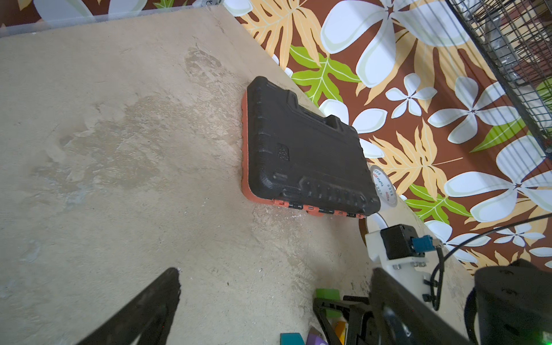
Relative to my fingers, the black tool case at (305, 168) is on my right.
The approach depth from the fingertips to the black tool case is about 186 millimeters.
